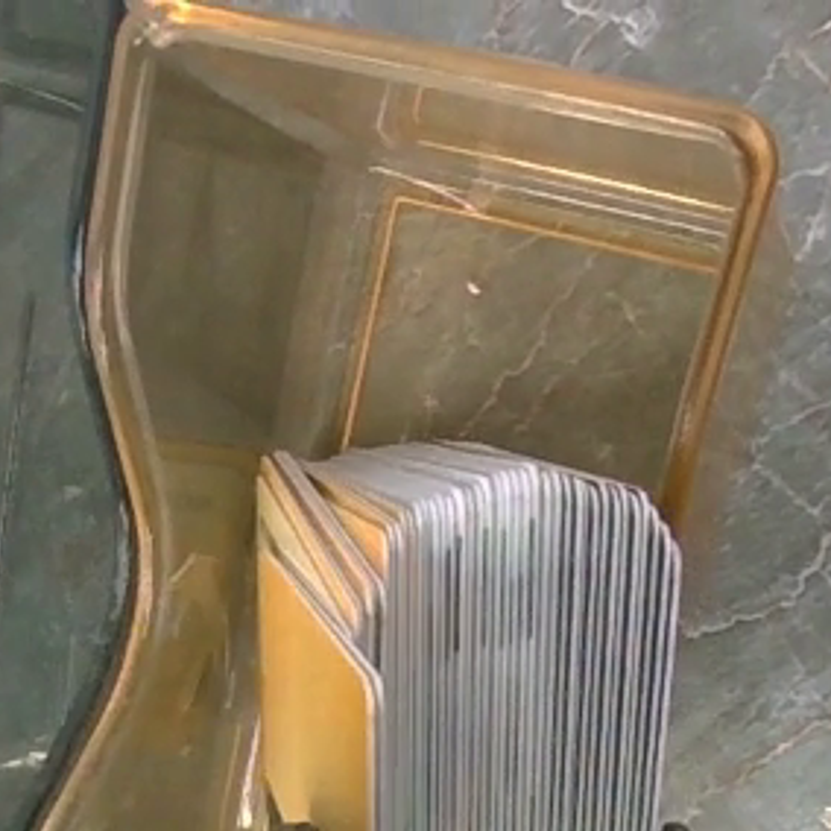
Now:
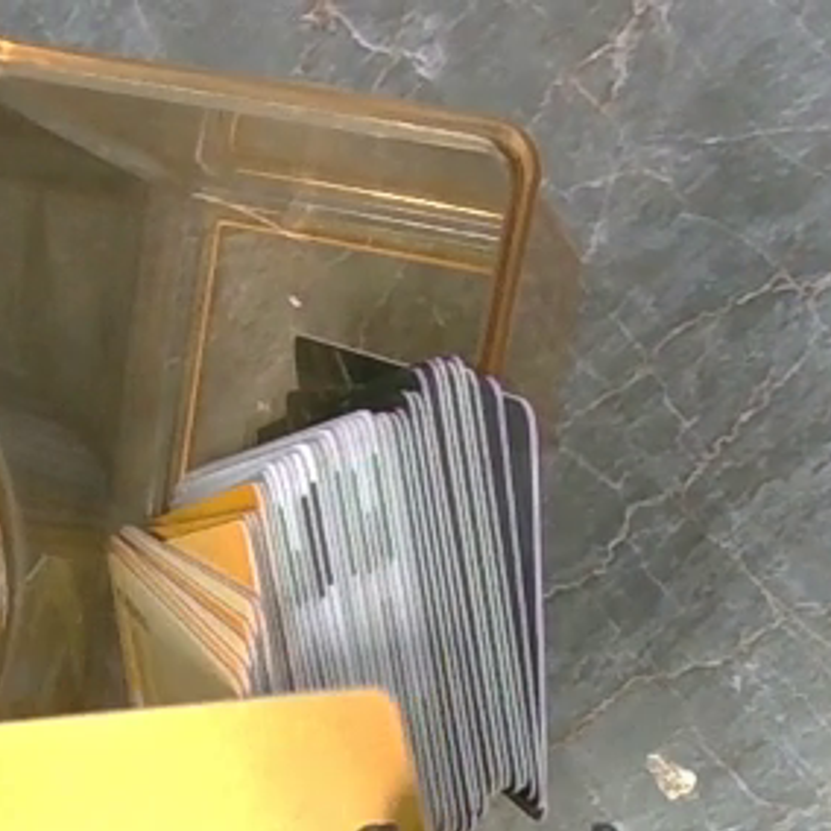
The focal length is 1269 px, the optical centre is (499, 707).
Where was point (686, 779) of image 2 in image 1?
out of view
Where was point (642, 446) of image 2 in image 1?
out of view
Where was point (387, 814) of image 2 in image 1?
moved
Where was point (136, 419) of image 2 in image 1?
[295, 407]
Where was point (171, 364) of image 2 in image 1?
[335, 349]
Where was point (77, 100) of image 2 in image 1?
[257, 68]
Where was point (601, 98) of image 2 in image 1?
out of view
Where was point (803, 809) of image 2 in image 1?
out of view
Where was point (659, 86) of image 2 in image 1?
out of view
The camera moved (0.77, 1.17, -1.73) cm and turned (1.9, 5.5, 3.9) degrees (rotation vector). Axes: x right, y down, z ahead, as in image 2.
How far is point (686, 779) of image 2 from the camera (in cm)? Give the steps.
In image 1: out of view, so can't triangulate
Depth by eye ≈ 22.6 cm
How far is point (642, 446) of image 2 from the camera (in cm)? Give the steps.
In image 1: out of view, so can't triangulate
Depth by eye ≈ 21.7 cm
